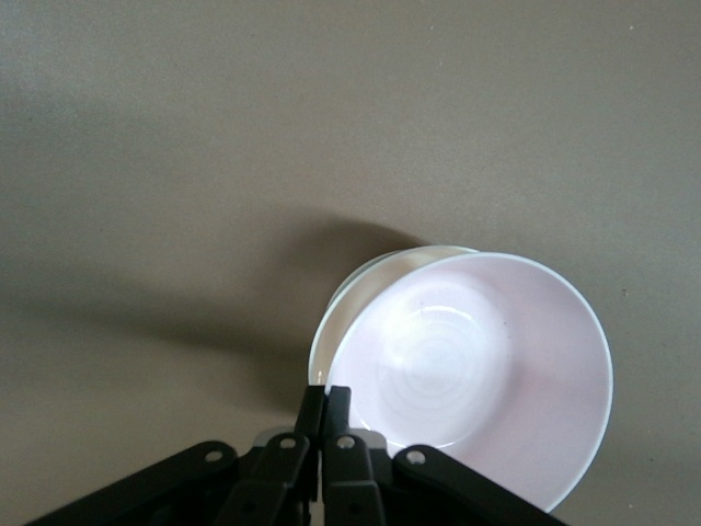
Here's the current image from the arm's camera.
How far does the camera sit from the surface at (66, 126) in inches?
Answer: 7.4 inches or so.
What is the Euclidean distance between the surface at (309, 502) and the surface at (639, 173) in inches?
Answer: The distance is about 9.9 inches.
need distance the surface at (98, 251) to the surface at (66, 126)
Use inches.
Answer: Close to 2.3 inches.
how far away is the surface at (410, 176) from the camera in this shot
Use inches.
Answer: It's about 8.7 inches away.
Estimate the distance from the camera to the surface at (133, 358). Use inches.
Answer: Depth: 8.5 inches.
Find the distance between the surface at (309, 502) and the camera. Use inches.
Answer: Estimated at 5.0 inches.
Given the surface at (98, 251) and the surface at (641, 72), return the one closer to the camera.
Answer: Closer: the surface at (98, 251)
